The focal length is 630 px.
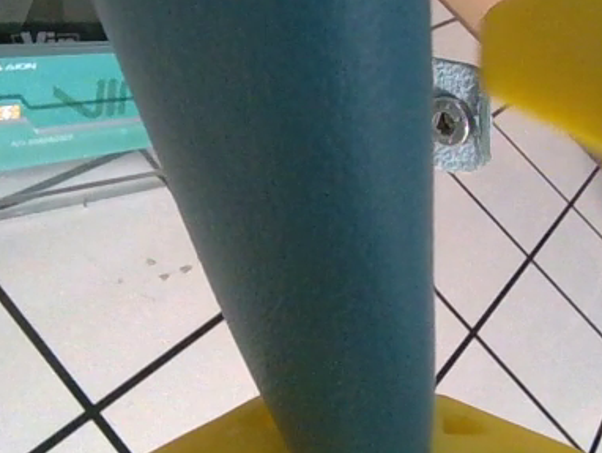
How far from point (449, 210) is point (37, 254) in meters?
0.267

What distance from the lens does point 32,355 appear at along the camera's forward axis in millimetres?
258

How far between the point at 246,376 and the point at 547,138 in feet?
1.288

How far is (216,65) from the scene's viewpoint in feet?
0.136

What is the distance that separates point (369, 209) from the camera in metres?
0.046

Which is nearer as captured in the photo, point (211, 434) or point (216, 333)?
point (211, 434)

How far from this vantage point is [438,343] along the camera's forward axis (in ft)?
1.182

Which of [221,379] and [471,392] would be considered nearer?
[221,379]

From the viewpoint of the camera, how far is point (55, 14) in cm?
28.7

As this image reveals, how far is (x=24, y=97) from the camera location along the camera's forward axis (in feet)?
0.896

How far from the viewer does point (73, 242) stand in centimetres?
29.2

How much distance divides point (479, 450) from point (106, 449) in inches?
8.33

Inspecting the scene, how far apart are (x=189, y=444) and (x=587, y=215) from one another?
0.507 meters

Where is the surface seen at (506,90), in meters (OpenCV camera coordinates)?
(0.035, -0.023, 0.102)

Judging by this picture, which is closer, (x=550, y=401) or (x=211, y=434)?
(x=211, y=434)

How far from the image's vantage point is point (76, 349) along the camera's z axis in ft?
0.877

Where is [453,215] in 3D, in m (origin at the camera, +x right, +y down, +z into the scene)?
(0.107, -0.008, 0.430)

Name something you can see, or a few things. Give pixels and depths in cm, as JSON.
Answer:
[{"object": "knife handle", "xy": [301, 134], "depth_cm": 4.3}, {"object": "tray", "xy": [18, 56], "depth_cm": 26.2}]
